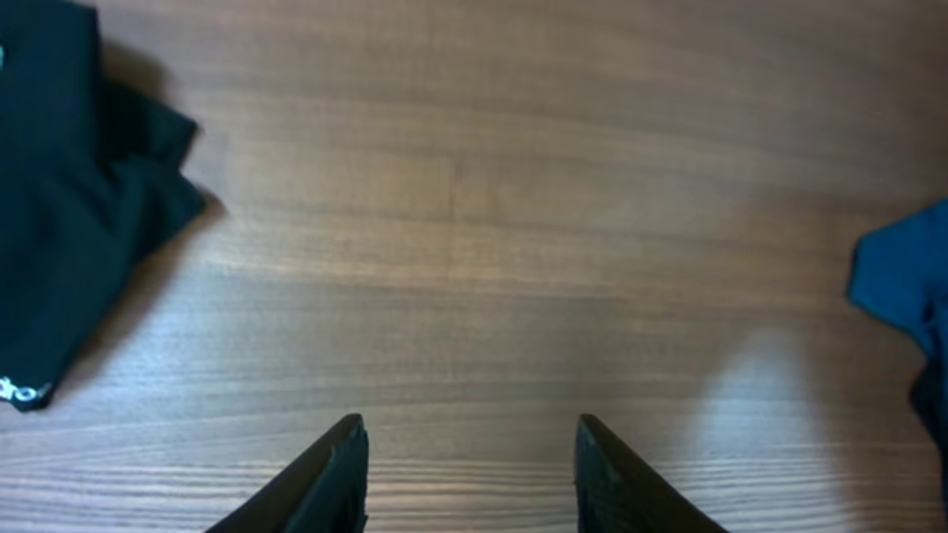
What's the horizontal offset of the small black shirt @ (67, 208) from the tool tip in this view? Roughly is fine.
Around 0.23 m to the left.
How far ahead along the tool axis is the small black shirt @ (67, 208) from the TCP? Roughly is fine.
0.18 m in the pointing direction.
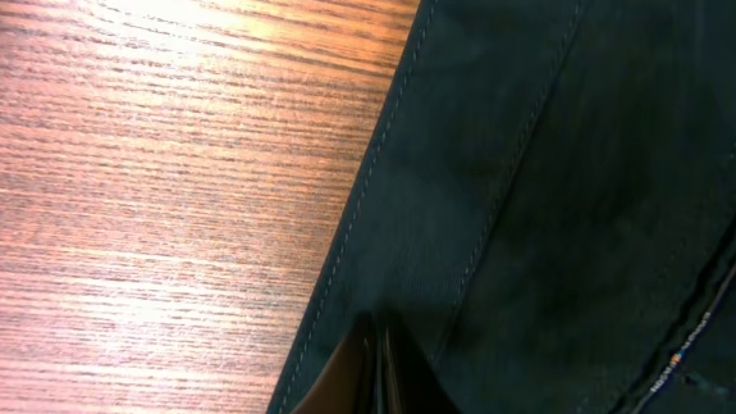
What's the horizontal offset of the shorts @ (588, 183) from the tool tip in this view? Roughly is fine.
Around 0.06 m to the right.
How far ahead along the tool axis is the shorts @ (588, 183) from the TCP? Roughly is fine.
0.03 m in the pointing direction.
